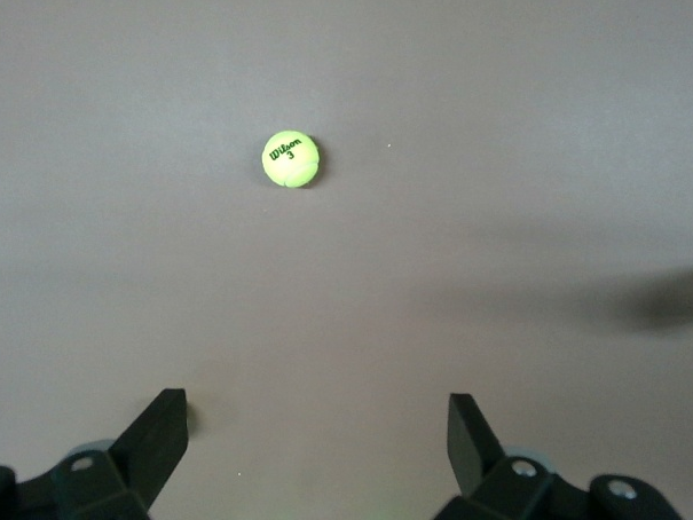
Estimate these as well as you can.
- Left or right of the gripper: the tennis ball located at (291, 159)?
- I'd say left.
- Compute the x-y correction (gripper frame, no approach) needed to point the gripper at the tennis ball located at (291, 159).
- Move the gripper 5.4 centimetres to the left and 13.6 centimetres up.
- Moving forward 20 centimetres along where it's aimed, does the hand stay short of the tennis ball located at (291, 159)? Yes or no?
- Yes
